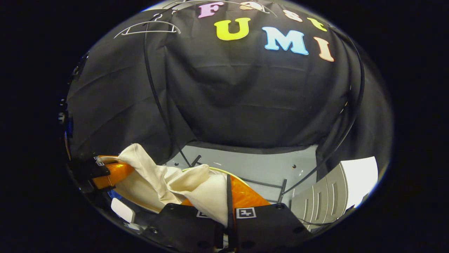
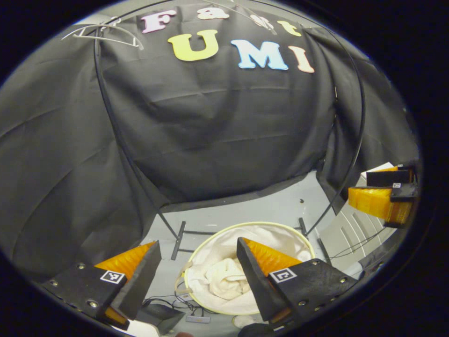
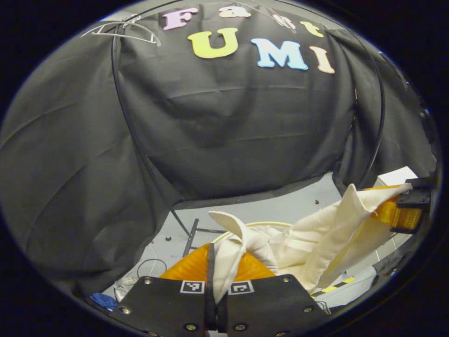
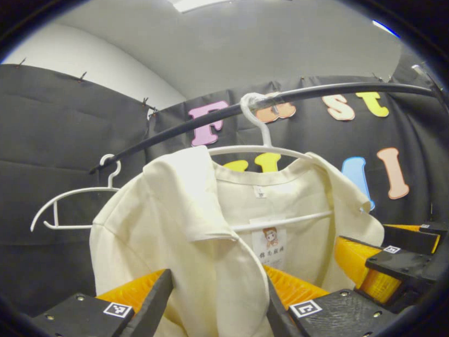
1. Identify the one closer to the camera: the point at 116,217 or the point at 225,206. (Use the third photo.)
That would be the point at 116,217.
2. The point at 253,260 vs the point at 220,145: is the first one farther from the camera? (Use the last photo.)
nope
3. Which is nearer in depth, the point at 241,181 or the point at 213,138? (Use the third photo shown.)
The point at 213,138 is nearer.
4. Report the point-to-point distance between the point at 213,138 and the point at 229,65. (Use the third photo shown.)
I get 19.5 inches.
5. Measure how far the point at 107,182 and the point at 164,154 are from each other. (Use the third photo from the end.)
About 15.7 inches apart.
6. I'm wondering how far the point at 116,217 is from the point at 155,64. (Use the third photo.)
41.1 inches
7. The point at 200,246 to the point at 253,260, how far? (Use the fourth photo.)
2.5 inches
